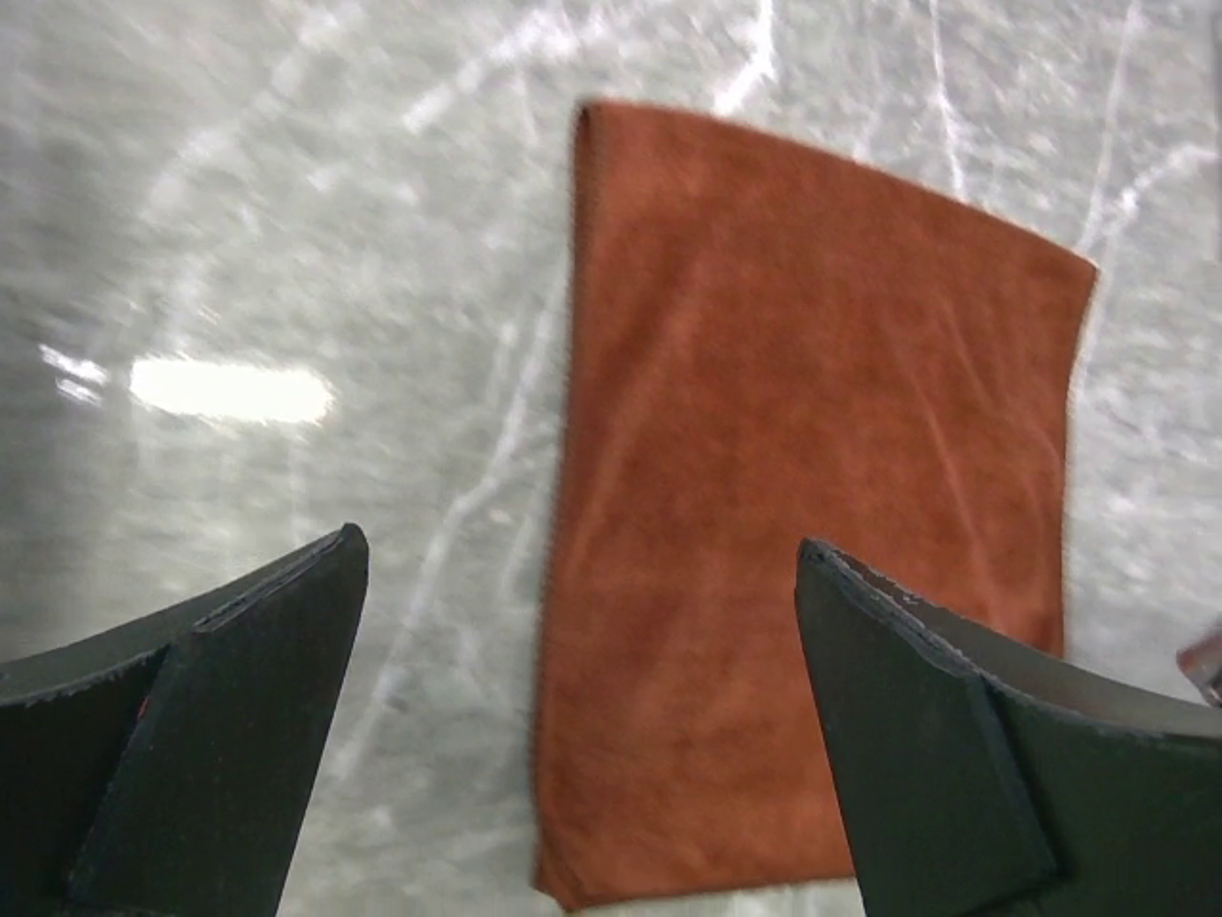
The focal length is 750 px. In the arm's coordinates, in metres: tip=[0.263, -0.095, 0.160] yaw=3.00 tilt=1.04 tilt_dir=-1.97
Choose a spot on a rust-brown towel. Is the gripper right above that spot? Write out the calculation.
Rust-brown towel: pixel (825, 352)
Where the gripper would land: (440, 544)
Gap right in the image ≈ 0.175 m
Gap up in the image ≈ 0.093 m
Image right, in the arm's axes = (cos(yaw), sin(yaw)) = (cos(3.00), sin(3.00)) = (-0.990, 0.141)
Image up, in the arm's axes = (-sin(yaw), cos(yaw)) = (-0.141, -0.990)
Move = gap right × image right + gap up × image up = 0.175 × (-0.990, 0.141) + 0.093 × (-0.141, -0.990) = (-0.186, -0.067) m
Goal = tip + move = (0.263, -0.095) + (-0.186, -0.067) = (0.077, -0.162) m
Distance to move = √((-0.186)² + (-0.067)²) = 0.198 m
Lined up (within 0.02 m)? 0.198 ≥ 0.02, so no
